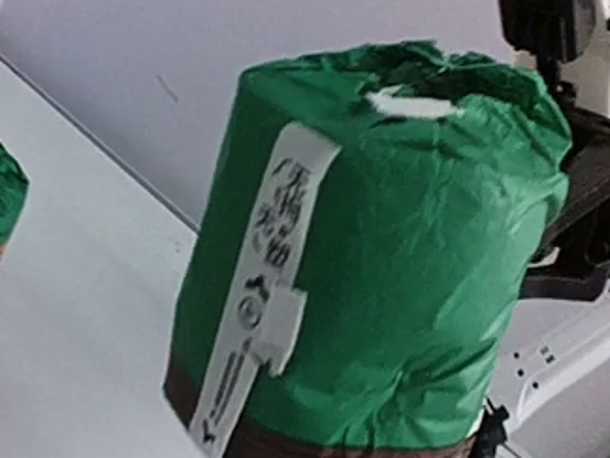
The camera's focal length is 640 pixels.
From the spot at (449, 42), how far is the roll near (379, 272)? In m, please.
Around 0.566 meters, point to point.
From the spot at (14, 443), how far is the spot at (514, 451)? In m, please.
Around 0.623 meters, point to point.
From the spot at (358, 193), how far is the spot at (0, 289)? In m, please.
Around 0.488 meters, point to point.
